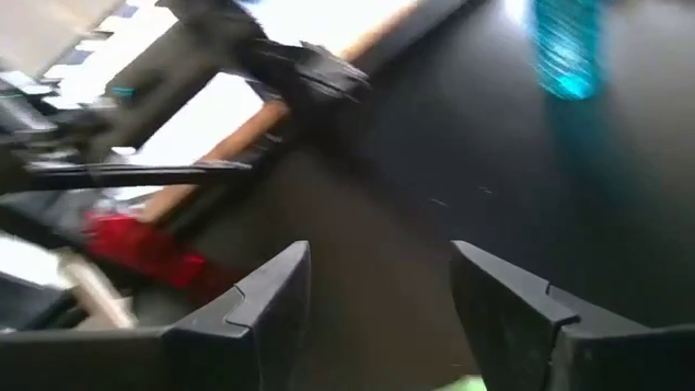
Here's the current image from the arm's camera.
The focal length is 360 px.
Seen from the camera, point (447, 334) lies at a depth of 11 inches.
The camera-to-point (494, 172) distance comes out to 13 inches.
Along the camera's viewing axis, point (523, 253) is 11 inches out.
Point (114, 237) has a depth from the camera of 16 inches.
